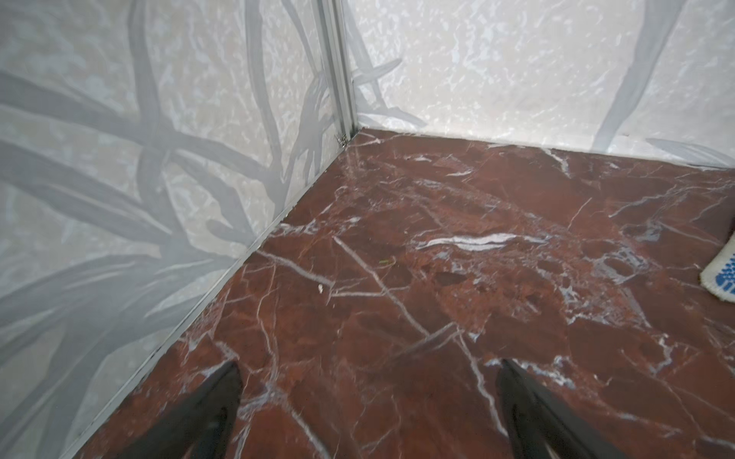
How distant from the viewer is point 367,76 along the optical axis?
0.44 metres

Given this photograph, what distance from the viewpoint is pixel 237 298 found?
253 millimetres

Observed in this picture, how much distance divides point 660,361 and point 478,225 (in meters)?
0.16

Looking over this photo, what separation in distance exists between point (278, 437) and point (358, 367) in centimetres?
6.7

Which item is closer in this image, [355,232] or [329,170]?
[355,232]

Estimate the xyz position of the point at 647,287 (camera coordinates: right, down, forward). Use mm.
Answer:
(229, 45, 209)

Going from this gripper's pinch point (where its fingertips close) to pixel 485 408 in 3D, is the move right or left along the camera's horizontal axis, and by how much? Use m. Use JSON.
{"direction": "right", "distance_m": 0.080}

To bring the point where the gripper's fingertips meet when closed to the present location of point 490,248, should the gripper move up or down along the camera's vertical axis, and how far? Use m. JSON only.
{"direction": "up", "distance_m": 0.032}

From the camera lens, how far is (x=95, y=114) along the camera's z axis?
205 millimetres

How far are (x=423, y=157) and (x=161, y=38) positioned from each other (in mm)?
309

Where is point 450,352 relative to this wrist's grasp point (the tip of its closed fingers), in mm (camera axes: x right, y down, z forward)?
(65, 38, 102)

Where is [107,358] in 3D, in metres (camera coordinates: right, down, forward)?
(-0.247, 0.116, 0.245)

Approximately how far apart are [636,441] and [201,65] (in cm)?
44.3

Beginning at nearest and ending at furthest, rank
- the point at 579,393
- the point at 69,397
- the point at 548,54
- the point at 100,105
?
the point at 579,393
the point at 100,105
the point at 69,397
the point at 548,54

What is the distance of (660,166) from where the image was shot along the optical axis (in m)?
0.30

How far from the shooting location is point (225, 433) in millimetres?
84

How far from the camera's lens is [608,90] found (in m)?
0.32

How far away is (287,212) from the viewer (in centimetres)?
33.0

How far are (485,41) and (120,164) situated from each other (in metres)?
0.43

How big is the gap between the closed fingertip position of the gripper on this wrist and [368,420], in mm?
107

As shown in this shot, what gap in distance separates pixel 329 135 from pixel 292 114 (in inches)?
4.01

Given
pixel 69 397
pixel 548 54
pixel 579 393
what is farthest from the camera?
pixel 548 54

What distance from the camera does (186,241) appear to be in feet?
0.95

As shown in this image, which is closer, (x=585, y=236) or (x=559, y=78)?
(x=585, y=236)

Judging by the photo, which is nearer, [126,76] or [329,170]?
[126,76]

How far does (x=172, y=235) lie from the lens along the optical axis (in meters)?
0.28

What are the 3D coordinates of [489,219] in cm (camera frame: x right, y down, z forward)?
(13.3, -0.9, 27.9)
